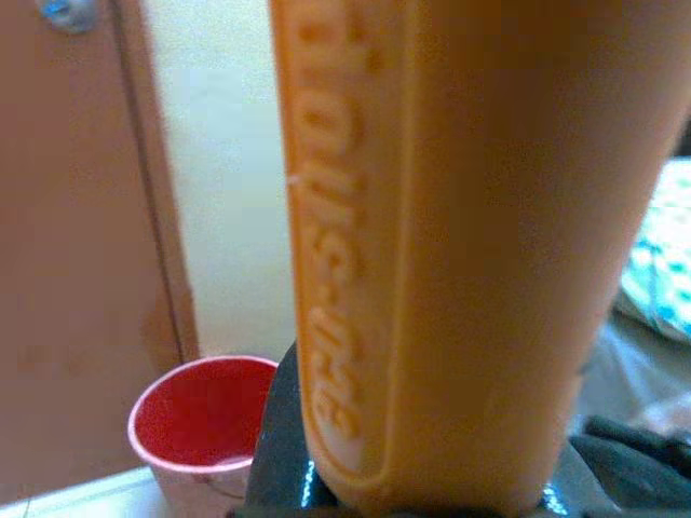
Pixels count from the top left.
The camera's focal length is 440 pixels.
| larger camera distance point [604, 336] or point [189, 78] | Point [189, 78] |
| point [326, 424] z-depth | 6 cm |
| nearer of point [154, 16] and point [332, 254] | Point [332, 254] |
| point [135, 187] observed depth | 69 cm |
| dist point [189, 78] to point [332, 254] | 69 cm |
